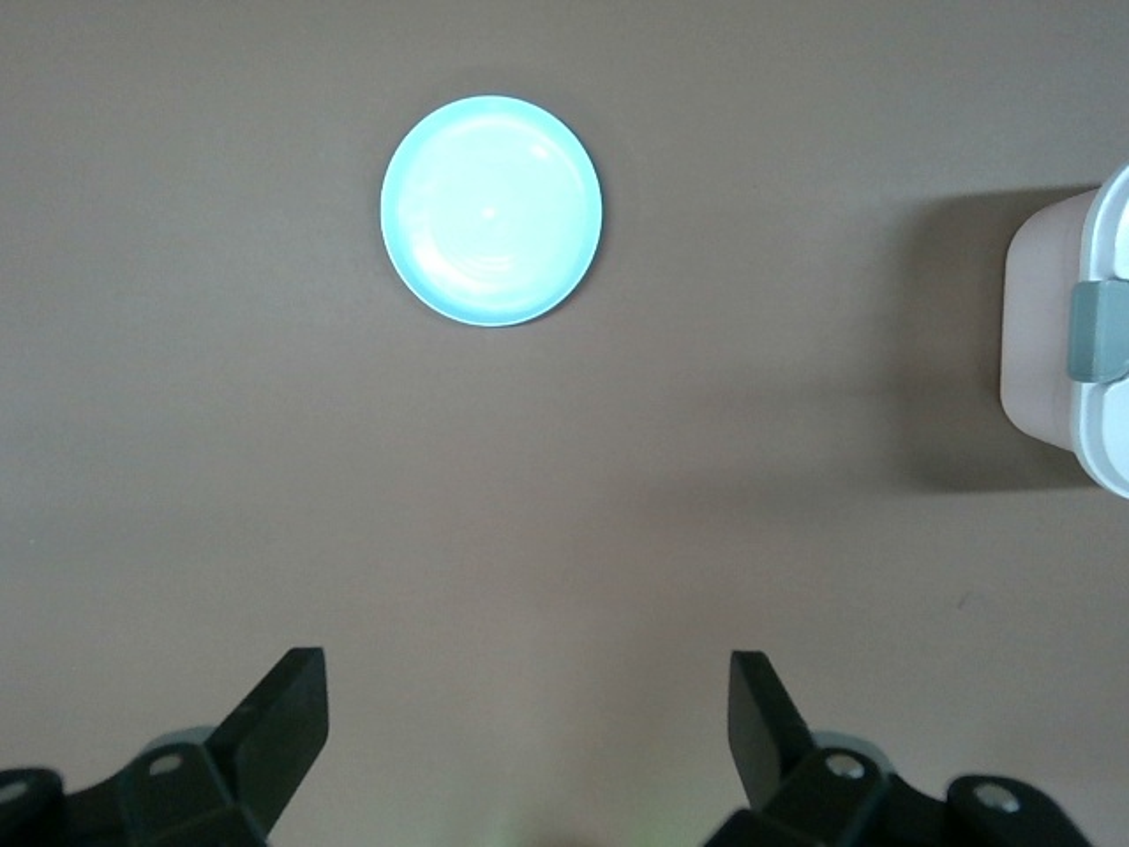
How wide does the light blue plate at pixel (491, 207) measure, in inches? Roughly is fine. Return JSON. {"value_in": 7}
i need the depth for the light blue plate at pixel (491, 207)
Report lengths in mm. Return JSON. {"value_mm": 574}
